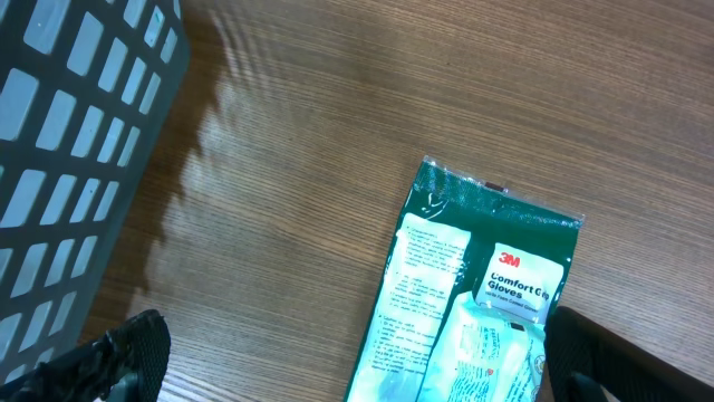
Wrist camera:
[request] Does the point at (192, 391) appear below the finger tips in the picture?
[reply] yes
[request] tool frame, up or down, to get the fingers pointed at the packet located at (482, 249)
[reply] down
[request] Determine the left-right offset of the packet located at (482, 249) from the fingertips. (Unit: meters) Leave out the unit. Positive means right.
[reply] 0.093
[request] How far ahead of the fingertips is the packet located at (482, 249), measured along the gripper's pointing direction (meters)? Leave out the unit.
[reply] 0.157
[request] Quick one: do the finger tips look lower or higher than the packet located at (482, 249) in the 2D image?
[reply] lower
